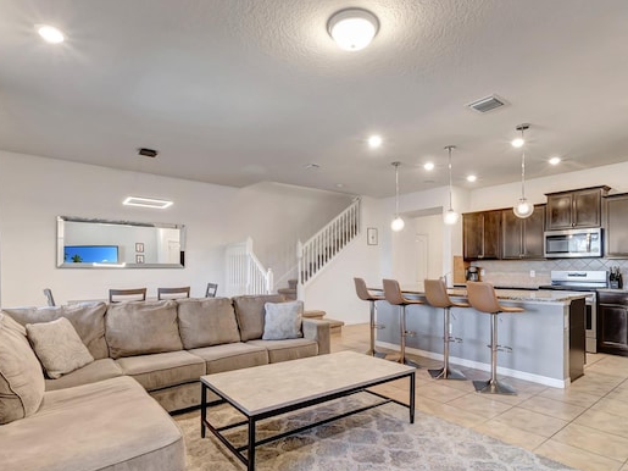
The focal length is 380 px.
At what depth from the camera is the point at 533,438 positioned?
8.74ft

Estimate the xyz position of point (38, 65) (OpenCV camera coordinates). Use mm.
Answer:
(-2069, -1283, 2992)

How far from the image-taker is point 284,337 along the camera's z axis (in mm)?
4137

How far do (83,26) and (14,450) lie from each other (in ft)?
7.80

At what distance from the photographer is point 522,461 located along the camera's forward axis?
2.34 metres

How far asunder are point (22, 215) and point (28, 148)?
3.22ft

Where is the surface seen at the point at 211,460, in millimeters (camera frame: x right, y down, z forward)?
(-654, 1450, 2469)

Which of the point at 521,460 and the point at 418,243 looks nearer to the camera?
the point at 521,460

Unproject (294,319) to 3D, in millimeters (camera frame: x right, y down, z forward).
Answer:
(-207, 929, 4210)

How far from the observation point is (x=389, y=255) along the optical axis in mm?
8260

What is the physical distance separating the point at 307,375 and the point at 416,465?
0.92m

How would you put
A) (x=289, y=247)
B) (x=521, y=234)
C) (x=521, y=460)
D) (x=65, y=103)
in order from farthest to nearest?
(x=289, y=247)
(x=521, y=234)
(x=65, y=103)
(x=521, y=460)

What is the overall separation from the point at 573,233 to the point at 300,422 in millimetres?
5116

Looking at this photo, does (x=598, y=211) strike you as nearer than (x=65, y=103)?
No

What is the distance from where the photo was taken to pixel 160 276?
21.6 ft

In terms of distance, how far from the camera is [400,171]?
5.98m

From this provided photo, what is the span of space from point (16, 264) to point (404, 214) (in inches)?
262

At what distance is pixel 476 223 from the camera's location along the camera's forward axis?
7045 mm

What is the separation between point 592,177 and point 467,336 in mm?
3440

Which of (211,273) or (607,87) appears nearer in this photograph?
(607,87)

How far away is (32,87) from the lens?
3373 millimetres

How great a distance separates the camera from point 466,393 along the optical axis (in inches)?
143

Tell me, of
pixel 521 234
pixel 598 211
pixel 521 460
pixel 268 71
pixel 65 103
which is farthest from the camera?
pixel 521 234
